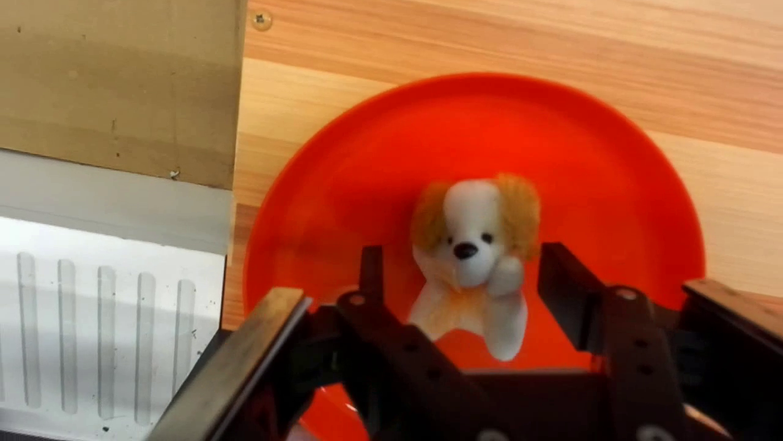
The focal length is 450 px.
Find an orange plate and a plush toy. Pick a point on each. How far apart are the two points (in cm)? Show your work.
Orange plate: at (587, 147), depth ≈ 17.8 cm
Plush toy: at (471, 264), depth ≈ 17.6 cm
Gap across the image ≈ 6.5 cm
Depth gap = 17.8 - 17.6 = 0.2 cm
Total distance = √(gap across the image² + depth gap²) = √(6.5² + 0.2²) = 6.5 cm
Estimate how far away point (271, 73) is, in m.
0.182
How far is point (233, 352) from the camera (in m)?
0.102
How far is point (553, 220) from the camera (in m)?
0.191
